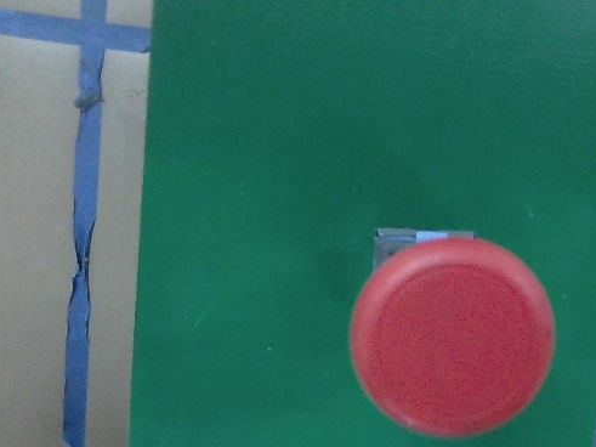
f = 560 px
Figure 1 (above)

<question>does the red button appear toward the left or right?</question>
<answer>Right.</answer>
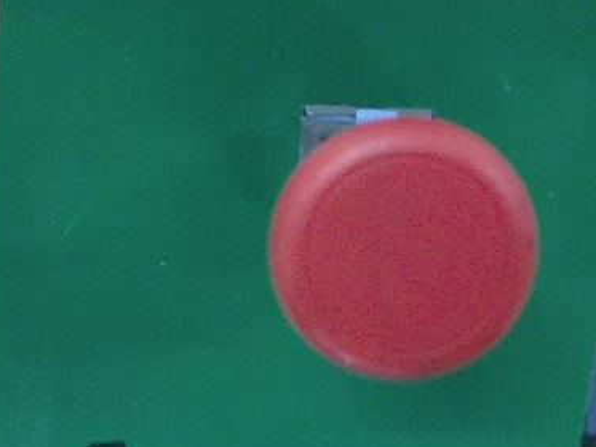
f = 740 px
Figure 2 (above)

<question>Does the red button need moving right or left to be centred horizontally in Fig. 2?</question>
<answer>Left.</answer>
